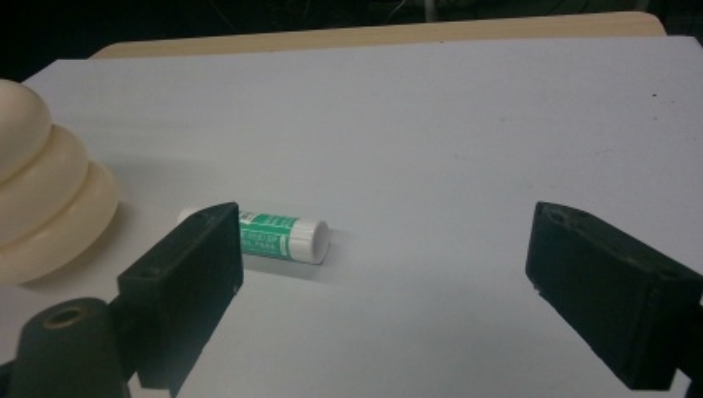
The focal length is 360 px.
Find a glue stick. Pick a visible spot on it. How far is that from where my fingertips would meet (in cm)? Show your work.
Where the fingertips would meet: pixel (379, 219), depth ≈ 11.2 cm
Glue stick: pixel (277, 234), depth ≈ 20.4 cm
Forward = object depth - fingertip depth = 20.4 - 11.2 = 9.2 cm
Right of the fingertips ≈ -5.0 cm
Down from the fingertips ≈ 1.4 cm
Straight-line distance = sqrt(forward^2 + right^2 + down^2) = sqrt(9.2^2 + (-5.0)^2 + 1.4^2) = 10.6 cm
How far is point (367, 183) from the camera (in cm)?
25.1
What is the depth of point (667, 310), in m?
0.06
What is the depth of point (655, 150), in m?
0.22
